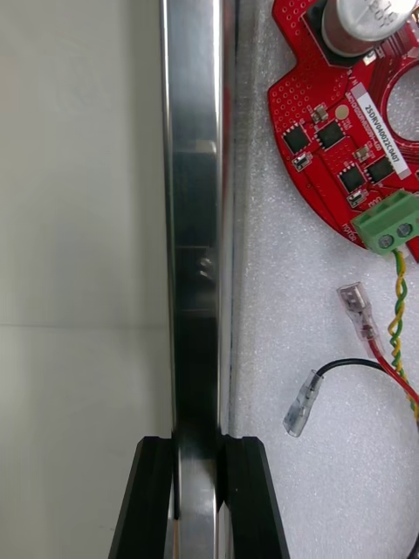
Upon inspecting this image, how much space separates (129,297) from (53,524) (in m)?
0.11

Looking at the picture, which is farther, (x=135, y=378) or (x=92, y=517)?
(x=92, y=517)

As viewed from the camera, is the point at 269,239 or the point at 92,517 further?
the point at 92,517

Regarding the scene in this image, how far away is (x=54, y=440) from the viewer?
133mm

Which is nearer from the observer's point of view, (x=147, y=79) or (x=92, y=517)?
(x=147, y=79)

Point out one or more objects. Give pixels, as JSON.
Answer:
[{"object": "circuit board", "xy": [340, 131]}]

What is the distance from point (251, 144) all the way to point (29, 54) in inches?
2.64

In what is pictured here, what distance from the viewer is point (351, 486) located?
0.466 feet

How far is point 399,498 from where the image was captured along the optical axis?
0.14 meters

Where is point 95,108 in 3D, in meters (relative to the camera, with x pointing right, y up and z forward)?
(-0.031, 0.049, 0.099)

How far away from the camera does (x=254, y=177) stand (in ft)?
0.35

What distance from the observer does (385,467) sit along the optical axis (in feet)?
0.46

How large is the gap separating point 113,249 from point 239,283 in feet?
0.14

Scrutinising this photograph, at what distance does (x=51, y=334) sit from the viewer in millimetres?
120

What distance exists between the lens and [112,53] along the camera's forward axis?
9.5 cm

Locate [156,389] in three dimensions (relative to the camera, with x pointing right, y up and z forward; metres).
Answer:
(-0.016, -0.040, 0.125)

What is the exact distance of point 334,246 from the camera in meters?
0.11

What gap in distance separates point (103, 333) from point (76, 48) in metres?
0.09
